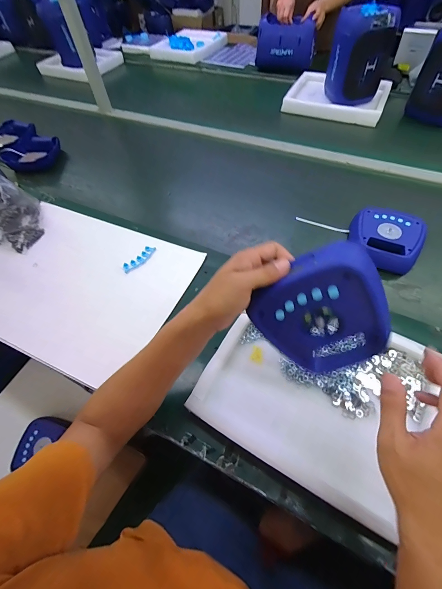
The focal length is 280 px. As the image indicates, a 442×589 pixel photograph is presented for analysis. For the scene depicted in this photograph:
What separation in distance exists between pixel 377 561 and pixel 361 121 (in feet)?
3.858

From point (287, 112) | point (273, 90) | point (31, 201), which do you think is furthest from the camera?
point (273, 90)

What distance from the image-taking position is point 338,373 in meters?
0.479

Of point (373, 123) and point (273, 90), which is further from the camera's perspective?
point (273, 90)

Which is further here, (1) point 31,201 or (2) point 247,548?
(1) point 31,201

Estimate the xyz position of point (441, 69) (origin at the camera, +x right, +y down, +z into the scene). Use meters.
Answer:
(0.683, -0.697, 0.857)

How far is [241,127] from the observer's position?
1522mm

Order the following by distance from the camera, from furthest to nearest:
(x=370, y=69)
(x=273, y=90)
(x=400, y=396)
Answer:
(x=273, y=90)
(x=370, y=69)
(x=400, y=396)

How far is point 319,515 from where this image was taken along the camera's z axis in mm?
391

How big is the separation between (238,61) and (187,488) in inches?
71.36

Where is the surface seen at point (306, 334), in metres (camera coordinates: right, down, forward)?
(0.117, 0.054, 0.379)

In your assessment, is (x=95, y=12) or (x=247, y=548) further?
(x=95, y=12)

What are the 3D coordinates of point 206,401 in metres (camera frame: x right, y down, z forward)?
(-0.024, 0.181, 0.468)

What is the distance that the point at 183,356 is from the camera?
386 millimetres

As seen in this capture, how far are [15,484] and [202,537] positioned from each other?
390 millimetres

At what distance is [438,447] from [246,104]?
1.604m

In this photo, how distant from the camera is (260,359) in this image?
1.642 ft

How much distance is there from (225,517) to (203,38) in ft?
6.636

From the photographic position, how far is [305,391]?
47.3cm

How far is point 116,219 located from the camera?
0.763 metres

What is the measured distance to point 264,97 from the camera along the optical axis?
135.3cm

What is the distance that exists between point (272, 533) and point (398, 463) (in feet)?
1.971

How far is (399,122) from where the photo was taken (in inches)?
39.57
